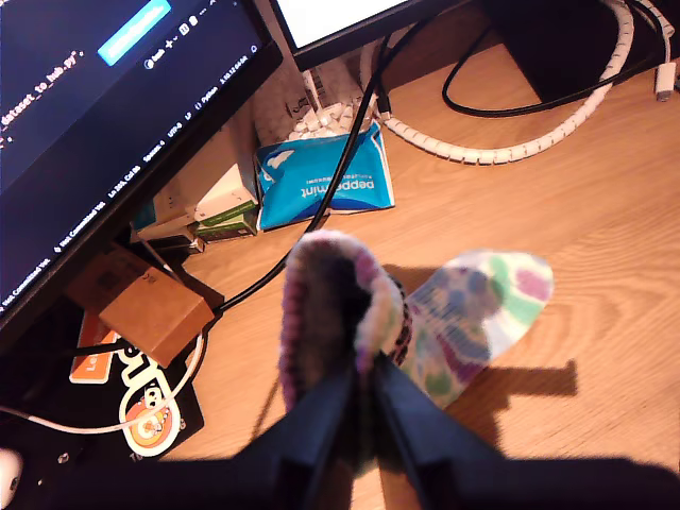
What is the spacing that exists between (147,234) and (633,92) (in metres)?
0.41

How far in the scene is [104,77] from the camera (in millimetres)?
250

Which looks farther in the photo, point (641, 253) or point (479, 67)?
point (479, 67)

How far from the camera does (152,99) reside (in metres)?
0.28

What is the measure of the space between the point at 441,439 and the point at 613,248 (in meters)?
0.32

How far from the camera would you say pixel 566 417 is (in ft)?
1.03

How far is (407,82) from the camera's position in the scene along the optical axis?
451 mm

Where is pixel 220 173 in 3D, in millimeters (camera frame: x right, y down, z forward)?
(-99, -68, 375)

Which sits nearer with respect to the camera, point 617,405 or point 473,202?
point 617,405

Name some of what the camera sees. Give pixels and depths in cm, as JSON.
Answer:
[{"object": "brown box", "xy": [154, 308], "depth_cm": 35.5}, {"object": "blue packet", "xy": [319, 176], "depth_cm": 39.2}]

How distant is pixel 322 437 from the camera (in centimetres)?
8.6

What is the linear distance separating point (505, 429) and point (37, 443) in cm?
34.2

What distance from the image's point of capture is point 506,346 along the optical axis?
335mm

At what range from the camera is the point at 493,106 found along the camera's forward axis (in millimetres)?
418

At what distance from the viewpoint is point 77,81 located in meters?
0.24

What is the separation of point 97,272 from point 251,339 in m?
0.13

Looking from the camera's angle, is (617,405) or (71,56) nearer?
(71,56)

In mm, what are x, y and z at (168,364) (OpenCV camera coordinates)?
(-133, 77, 359)
